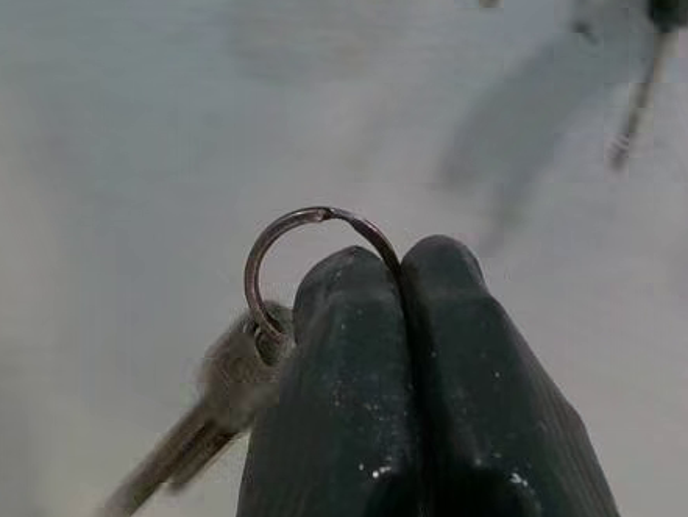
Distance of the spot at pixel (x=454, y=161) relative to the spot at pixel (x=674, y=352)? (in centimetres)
Around 10.9 centimetres.

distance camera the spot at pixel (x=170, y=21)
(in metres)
The depth is 0.251 metres.

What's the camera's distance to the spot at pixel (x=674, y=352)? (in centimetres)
That's 23.4 centimetres.

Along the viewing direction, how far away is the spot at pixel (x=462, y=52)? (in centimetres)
I'd estimate 21.6 centimetres.

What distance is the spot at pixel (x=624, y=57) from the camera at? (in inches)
I'd estimate 7.7 inches.

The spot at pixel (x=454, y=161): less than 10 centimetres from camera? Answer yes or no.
No

